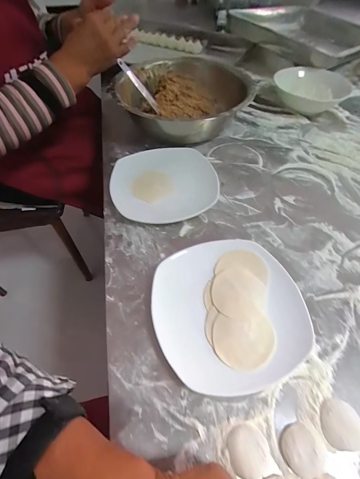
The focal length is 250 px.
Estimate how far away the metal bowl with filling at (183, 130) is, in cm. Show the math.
Opposite edges: (120, 105), (255, 84)
True span ≈ 30.1 cm
Span in the image = √((255 - 120)² + (105 - 84)²) = 137 px
Distance from the camera = focal length · true span / span in the image = 250 · 30.1 / 137 = 54.9 cm
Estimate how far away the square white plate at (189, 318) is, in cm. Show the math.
Opposite edges: (151, 320), (311, 321)
True span ≈ 19.9 cm
Span in the image = √((311 - 151)² + (321 - 320)²) = 160 px
Distance from the camera = focal length · true span / span in the image = 250 · 19.9 / 160 = 31.1 cm
